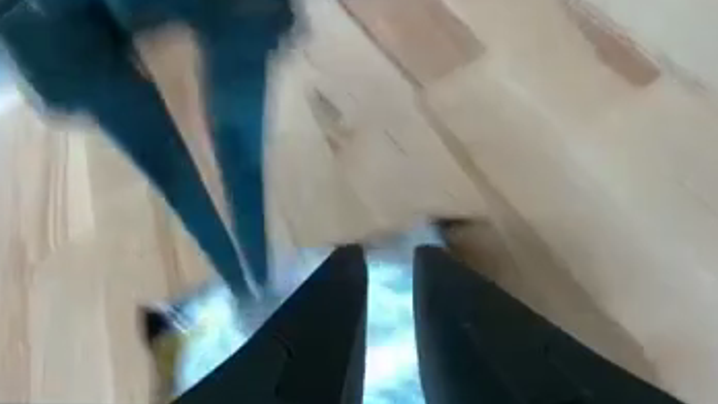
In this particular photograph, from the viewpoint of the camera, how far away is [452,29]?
1.091ft

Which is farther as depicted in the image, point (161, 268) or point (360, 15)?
point (360, 15)

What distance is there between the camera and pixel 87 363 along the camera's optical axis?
0.995ft

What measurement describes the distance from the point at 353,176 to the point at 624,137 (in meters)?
0.11

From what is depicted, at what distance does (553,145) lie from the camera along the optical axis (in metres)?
0.27

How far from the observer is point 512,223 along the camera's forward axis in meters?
0.26

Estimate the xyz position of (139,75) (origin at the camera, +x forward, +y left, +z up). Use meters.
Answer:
(0.169, 0.057, 0.033)

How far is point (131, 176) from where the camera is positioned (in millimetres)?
369

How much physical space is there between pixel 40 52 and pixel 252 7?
55 mm

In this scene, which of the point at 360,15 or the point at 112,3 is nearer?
the point at 112,3

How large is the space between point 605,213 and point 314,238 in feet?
0.39

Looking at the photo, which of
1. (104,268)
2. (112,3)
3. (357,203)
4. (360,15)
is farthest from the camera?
(360,15)

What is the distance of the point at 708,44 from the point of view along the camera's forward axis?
268mm

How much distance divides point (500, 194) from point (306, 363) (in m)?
0.21

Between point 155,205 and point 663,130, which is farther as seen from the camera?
point 155,205

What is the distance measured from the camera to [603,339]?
22.2cm

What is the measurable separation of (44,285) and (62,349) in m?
0.05

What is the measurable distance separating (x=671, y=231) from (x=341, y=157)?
0.14 meters

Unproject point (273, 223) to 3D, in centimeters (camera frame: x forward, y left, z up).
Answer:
(30.7, 4.0, -1.0)

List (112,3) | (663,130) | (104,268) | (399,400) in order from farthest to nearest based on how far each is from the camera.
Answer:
(104,268) → (663,130) → (399,400) → (112,3)

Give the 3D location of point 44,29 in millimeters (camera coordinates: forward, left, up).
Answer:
(159, 77, 42)

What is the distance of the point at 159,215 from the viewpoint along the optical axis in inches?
13.40

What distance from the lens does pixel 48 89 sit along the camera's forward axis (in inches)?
6.40
